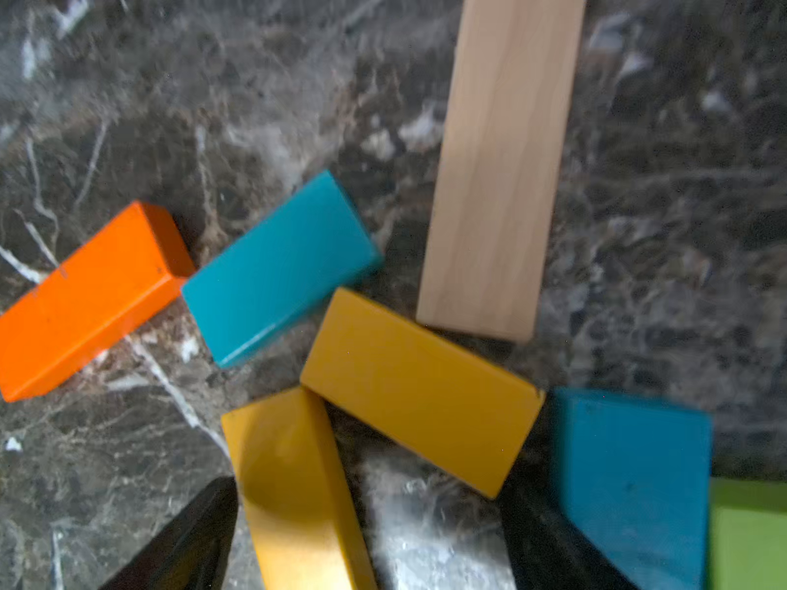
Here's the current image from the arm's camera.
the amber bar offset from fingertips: 20 millimeters to the left, 1 millimeter up and 1 millimeter forward
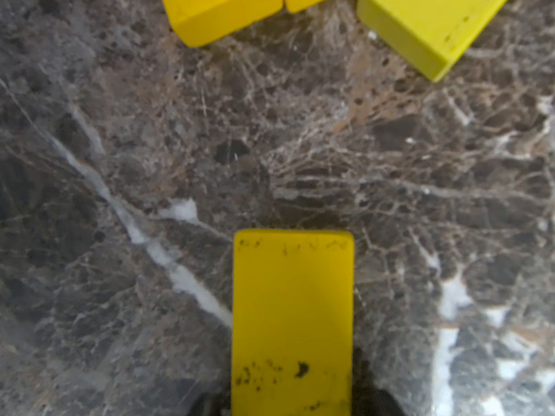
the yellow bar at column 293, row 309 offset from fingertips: 1 millimeter to the right, 29 millimeters up and 3 millimeters forward
